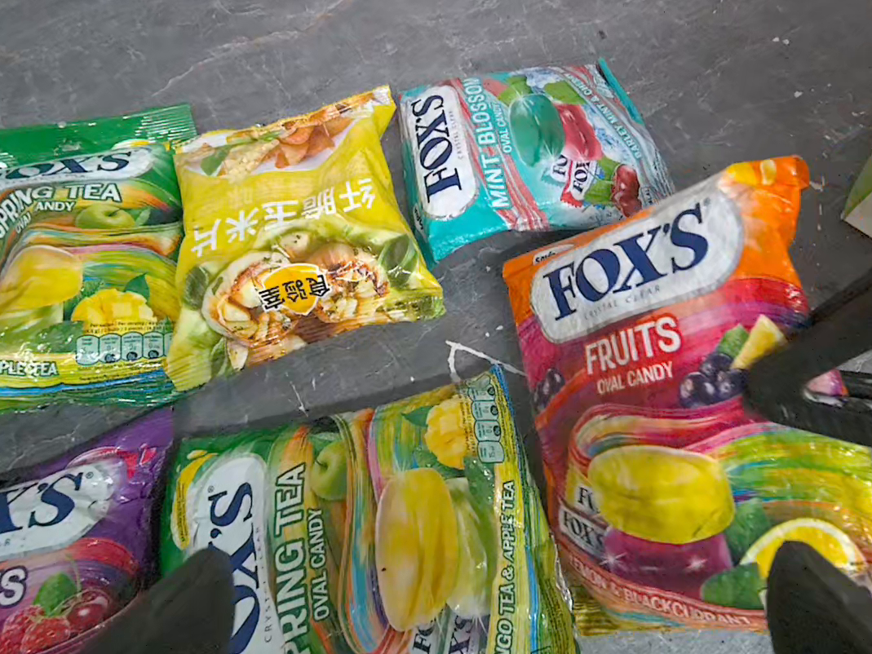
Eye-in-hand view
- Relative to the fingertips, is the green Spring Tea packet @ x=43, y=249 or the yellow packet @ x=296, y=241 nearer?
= yellow packet
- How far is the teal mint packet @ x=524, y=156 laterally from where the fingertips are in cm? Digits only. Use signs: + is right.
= 1.7
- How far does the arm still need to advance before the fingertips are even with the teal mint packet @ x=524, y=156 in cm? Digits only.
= 23.2
